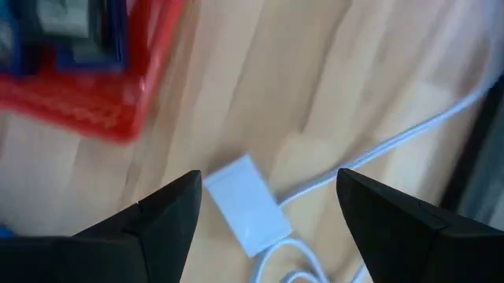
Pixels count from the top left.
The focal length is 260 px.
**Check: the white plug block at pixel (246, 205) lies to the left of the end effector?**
Yes.

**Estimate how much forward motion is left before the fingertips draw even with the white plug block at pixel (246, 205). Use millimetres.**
~54 mm.

